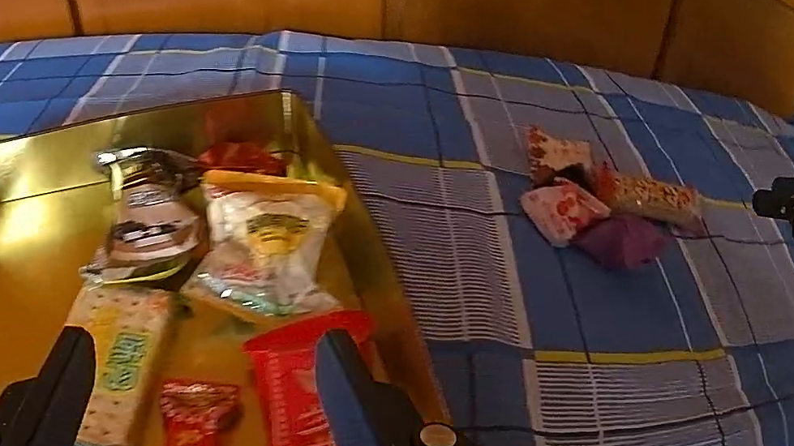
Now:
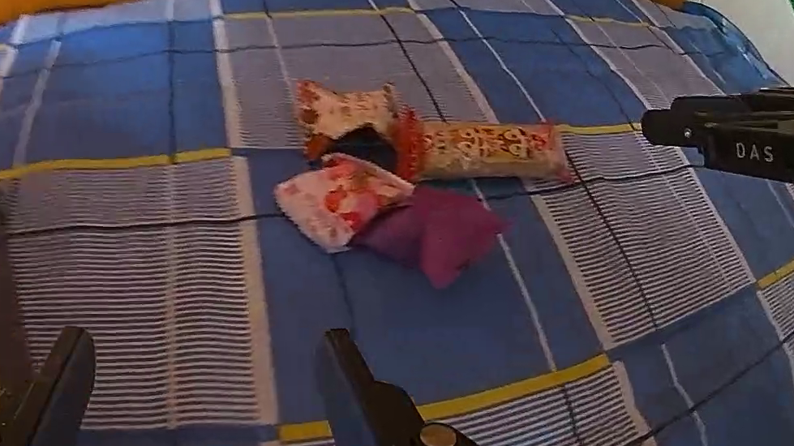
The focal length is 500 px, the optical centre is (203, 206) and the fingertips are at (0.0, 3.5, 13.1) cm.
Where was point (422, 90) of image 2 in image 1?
[604, 152]
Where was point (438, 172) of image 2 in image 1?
[621, 206]
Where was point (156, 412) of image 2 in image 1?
[451, 329]
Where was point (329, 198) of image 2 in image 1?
[560, 206]
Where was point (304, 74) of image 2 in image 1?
[527, 122]
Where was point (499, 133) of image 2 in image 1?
[661, 186]
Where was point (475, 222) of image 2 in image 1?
[651, 236]
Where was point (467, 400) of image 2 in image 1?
[642, 355]
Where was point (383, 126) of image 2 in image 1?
[588, 167]
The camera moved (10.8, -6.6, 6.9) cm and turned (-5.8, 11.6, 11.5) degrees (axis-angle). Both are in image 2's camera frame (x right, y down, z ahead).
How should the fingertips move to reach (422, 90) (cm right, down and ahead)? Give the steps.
In image 1: (604, 152)
Lens distortion: too large to triangulate
Depth ≈ 31.1 cm
Right of the camera ≈ 14.9 cm
Down from the camera ≈ -7.9 cm
Offset = (right, down, depth) − fingertips = (14.9, -7.9, 31.1) − (0.0, 3.5, 13.1) = (14.9, -11.4, 18.0) cm
Is that point where the fingertips would close? no
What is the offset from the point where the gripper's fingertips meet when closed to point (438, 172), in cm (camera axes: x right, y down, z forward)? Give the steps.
In image 1: (621, 206)
Lens distortion: too large to triangulate
Depth ≈ 25.2 cm
Right of the camera ≈ 12.9 cm
Down from the camera ≈ -1.9 cm
Offset = (right, down, depth) − fingertips = (12.9, -1.9, 25.2) − (0.0, 3.5, 13.1) = (12.9, -5.4, 12.1) cm
Is that point where the fingertips would close? no
